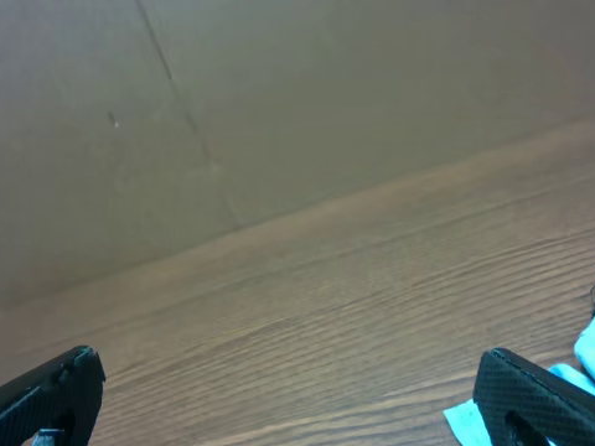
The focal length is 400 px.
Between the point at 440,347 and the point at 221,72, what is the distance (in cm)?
43.0

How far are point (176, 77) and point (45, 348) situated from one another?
0.400 metres

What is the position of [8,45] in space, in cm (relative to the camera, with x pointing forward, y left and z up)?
(50.3, 37.2, 22.9)

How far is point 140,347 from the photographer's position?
0.451 m

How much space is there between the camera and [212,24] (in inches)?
20.11

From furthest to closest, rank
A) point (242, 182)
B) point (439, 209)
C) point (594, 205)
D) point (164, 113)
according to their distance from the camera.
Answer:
1. point (242, 182)
2. point (164, 113)
3. point (439, 209)
4. point (594, 205)

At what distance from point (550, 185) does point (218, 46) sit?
442mm

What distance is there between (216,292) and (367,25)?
397 millimetres

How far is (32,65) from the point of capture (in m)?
0.515

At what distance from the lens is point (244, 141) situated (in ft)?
1.903

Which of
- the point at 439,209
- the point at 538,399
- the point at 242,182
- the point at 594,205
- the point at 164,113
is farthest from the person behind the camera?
the point at 242,182

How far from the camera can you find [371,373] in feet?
1.044

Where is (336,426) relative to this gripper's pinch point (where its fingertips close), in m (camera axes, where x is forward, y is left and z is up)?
(0.193, -0.030, -0.112)

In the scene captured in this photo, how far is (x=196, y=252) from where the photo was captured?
2.062ft

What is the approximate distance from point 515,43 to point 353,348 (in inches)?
18.57

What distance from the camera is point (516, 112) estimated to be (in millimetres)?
586

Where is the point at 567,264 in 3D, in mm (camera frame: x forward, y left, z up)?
(351, -234, -36)

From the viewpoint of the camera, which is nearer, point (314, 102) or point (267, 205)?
point (314, 102)

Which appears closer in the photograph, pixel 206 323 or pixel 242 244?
pixel 206 323

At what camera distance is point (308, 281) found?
0.459m

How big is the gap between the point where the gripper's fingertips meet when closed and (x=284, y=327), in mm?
316

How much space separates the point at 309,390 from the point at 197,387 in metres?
0.112

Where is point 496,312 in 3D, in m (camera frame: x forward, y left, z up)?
(0.331, -0.163, -0.074)

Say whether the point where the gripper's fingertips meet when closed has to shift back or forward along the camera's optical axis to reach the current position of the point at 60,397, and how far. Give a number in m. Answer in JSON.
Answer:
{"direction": "back", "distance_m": 0.018}

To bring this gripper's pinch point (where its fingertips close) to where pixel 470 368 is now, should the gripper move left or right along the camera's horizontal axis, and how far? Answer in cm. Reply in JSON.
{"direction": "right", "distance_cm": 12.8}

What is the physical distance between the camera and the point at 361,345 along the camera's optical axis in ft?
1.141

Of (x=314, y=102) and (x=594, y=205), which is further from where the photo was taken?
(x=314, y=102)
